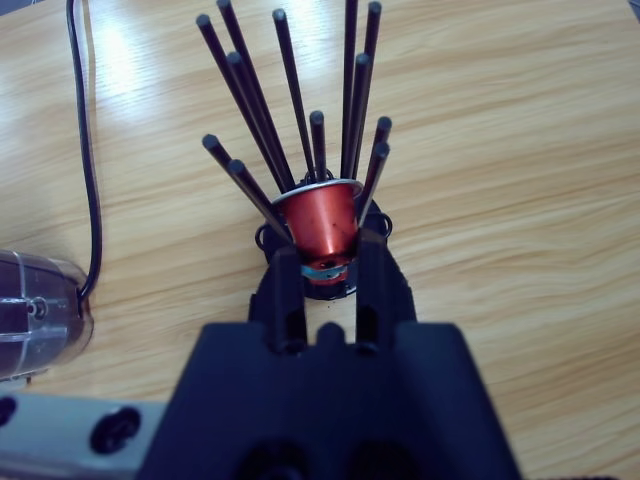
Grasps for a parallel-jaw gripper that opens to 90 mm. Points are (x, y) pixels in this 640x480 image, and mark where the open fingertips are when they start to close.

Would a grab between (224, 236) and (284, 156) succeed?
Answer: Yes

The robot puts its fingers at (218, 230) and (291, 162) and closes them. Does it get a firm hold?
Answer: Yes

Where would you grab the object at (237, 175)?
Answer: [[223, 222], [285, 168]]

